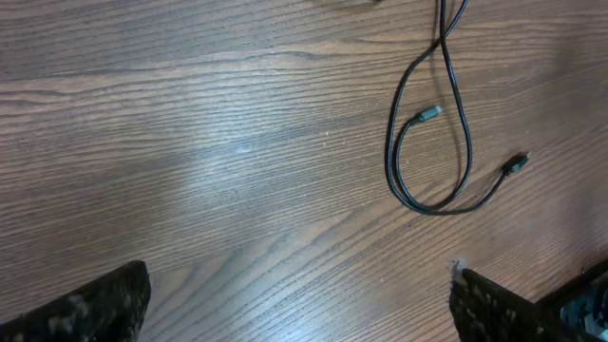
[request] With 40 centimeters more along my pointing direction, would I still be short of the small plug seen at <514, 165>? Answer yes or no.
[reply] no
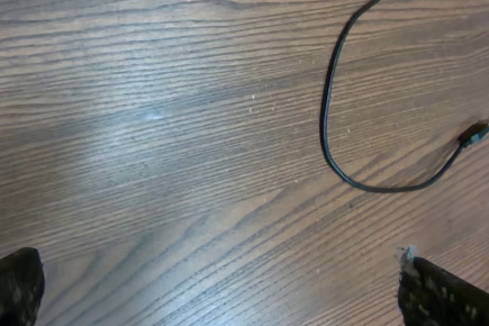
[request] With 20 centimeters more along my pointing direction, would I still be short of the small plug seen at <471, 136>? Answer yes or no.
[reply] yes
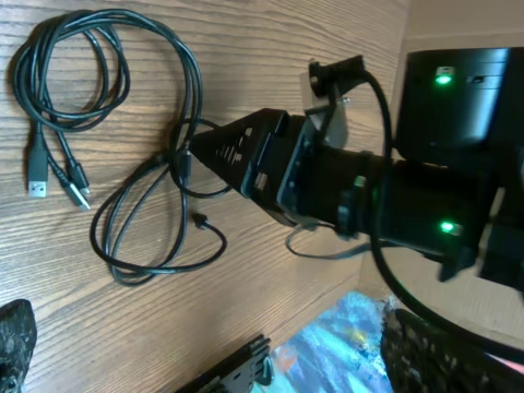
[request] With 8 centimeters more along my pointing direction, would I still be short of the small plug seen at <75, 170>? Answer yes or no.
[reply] yes
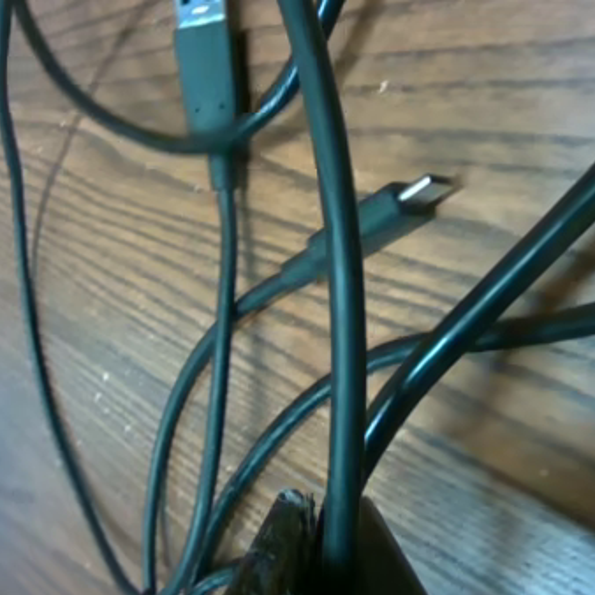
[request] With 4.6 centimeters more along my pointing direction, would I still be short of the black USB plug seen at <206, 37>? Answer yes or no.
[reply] yes
